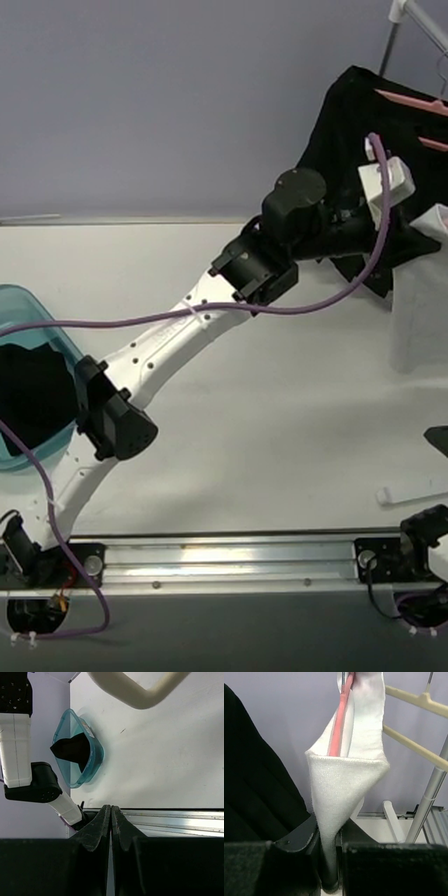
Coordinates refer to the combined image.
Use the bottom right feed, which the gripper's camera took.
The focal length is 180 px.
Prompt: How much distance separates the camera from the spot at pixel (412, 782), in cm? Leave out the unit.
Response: 58.7

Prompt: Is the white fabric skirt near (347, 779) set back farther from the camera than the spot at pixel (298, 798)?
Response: no

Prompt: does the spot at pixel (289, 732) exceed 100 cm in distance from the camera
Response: no

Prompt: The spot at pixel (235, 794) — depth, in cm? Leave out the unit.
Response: 31.7

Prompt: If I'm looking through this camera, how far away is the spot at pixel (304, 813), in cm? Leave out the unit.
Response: 51.0

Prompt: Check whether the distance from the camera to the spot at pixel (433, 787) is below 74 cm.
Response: yes

